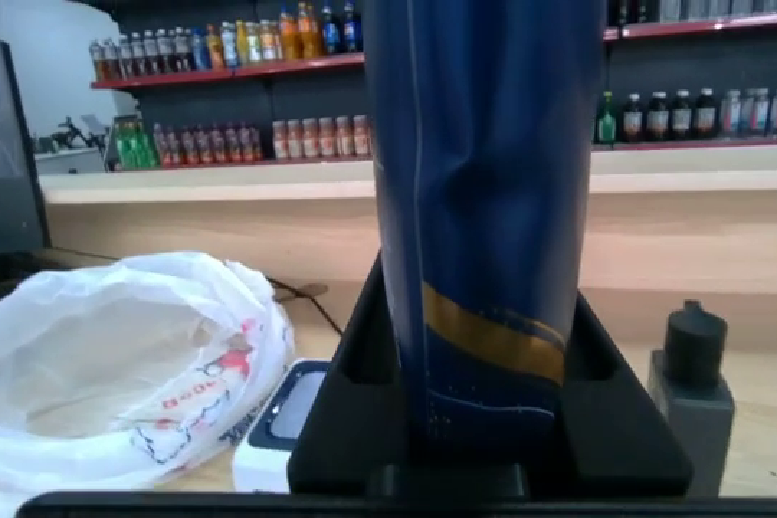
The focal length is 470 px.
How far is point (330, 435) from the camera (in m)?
0.069
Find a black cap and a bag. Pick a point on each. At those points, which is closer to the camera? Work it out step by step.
Black cap: pixel (697, 328), depth ≈ 26.0 cm
Bag: pixel (131, 351), depth ≈ 56.2 cm
Compare the depths: 26.0 < 56.2
Closer: black cap
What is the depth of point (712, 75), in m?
1.764
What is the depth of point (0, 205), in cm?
65.7
